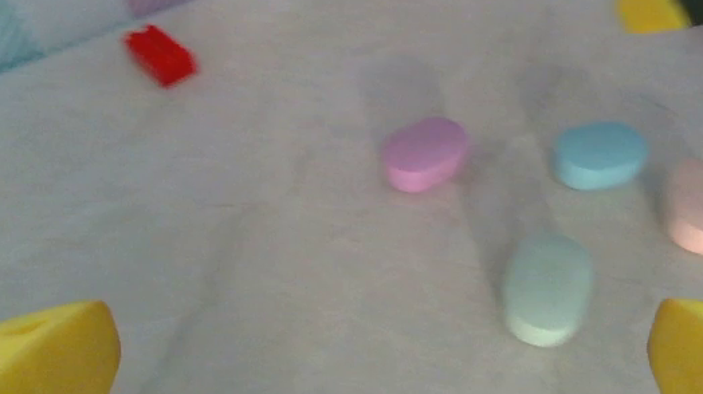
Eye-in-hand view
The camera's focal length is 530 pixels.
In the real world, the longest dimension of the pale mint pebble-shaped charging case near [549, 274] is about 6.1 centimeters.
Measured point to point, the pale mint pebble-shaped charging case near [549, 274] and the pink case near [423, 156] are 10.2 centimeters apart.
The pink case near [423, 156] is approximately 5.9 centimeters in width.
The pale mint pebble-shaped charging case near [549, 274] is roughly 4.3 centimeters across.
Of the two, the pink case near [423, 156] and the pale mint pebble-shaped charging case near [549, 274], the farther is the pink case.
